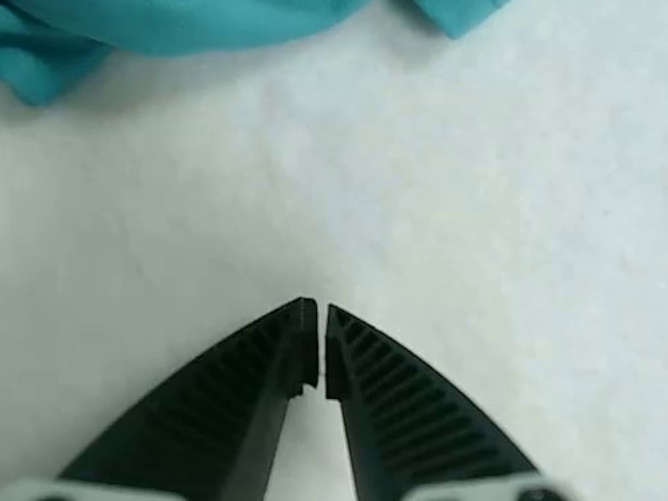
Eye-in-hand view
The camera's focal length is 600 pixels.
[INFO] measured depth of the spot at 374,192: 15 centimeters
[INFO] depth to the spot at 109,100: 15 centimeters
[INFO] est. distance the spot at 51,194 to the spot at 374,192: 8 centimeters
[INFO] closest between the spot at 88,125 and the spot at 379,344: the spot at 379,344
[INFO] Euclidean the spot at 109,100–the spot at 379,344: 9 centimeters
